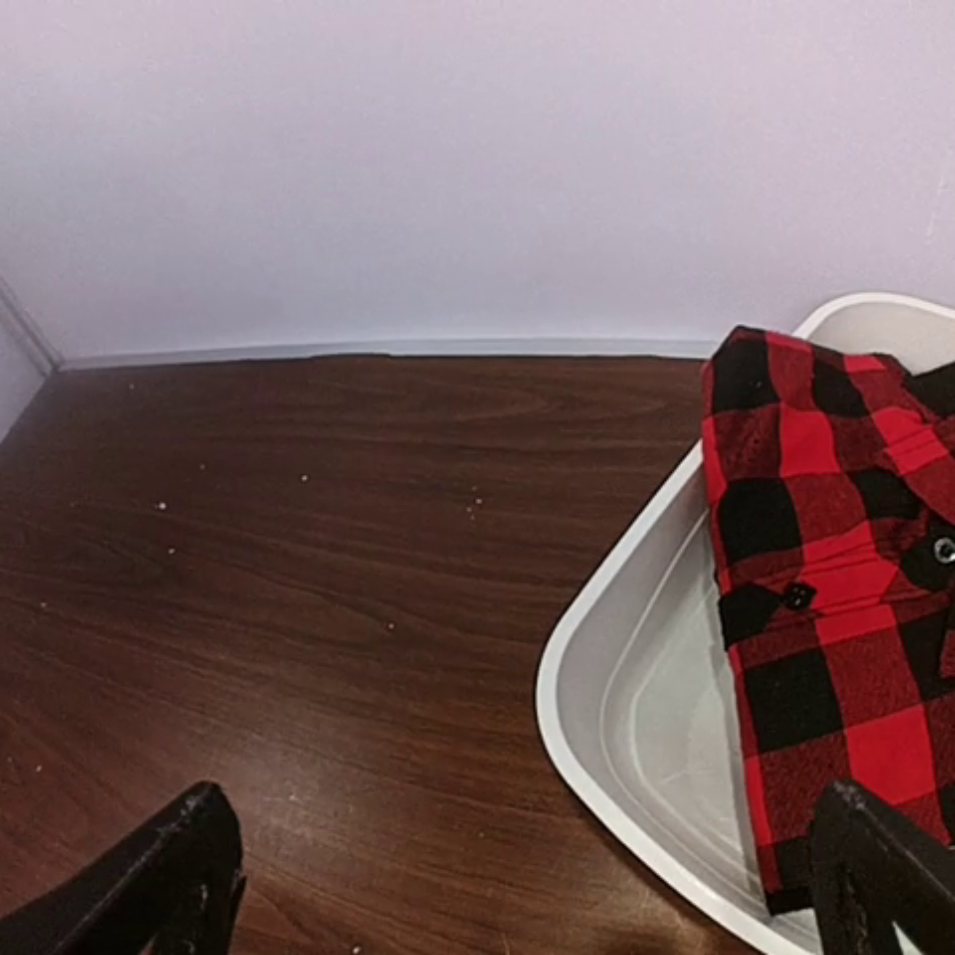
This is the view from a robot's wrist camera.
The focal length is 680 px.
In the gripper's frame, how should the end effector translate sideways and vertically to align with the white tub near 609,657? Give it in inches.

Right by 1.7 inches, then down by 4.6 inches

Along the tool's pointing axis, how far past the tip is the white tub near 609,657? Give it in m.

0.188 meters

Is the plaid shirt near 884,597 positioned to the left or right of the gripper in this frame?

Right

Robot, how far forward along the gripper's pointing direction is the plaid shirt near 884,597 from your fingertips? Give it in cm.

15.7 centimeters

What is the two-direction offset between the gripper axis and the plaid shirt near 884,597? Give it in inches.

Right by 6.3 inches, then down by 2.7 inches

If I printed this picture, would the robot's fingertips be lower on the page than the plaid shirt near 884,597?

Yes

